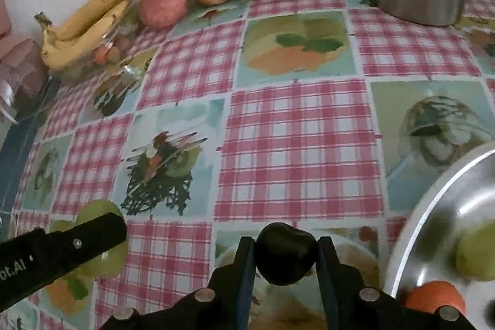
Operator: Report the depth value at the green apple. Reply in plain English.
Robot: 116 millimeters or so.
Operator: Quick check: width of the small dark plum? Reply in plain English.
Robot: The small dark plum: about 27 millimeters.
Operator: Please report the distance between the lens and the round metal tray. Reply in plain English.
Robot: The camera is 141 millimeters from the round metal tray.
Operator: How far back from the lens is the small dark plum? Reply in plain English.
Robot: About 111 millimeters.
Operator: How far do you reckon the green apple at pixel (490, 254) is from the small dark plum at pixel (284, 258)? Reply in plain English.
Robot: 120 millimeters or so.
